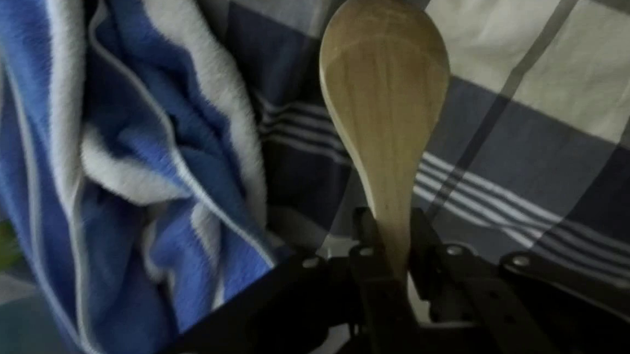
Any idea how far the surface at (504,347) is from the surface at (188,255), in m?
0.288 metres
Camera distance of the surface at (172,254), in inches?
13.5 inches
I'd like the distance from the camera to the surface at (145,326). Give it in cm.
36.5 centimetres
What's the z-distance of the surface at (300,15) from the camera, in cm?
27.9 centimetres
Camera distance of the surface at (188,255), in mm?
328 millimetres
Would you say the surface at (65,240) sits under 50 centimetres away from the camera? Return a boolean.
true
